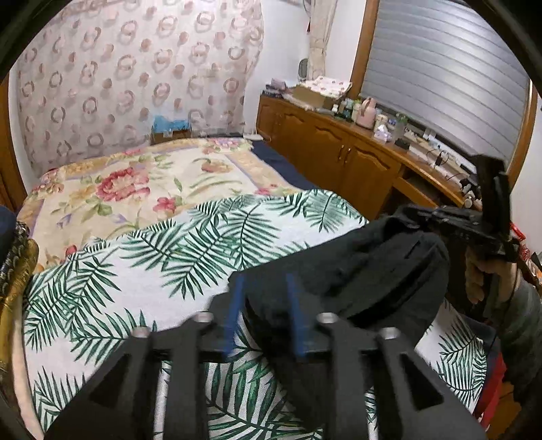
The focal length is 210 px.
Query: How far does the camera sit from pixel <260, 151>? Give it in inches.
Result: Roughly 46.3in from the viewpoint.
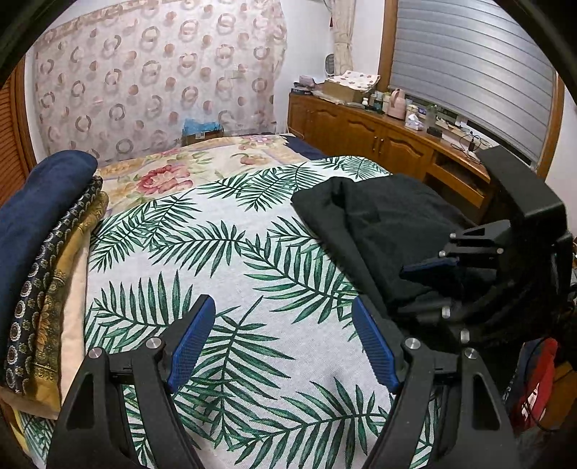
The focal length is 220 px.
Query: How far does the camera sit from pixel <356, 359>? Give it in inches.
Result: Roughly 5.9in from the viewpoint.
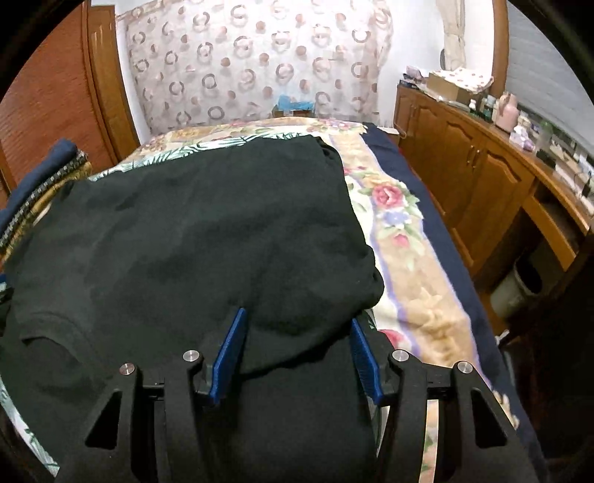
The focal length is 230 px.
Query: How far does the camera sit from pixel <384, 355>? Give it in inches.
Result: Roughly 3.0in from the viewpoint.
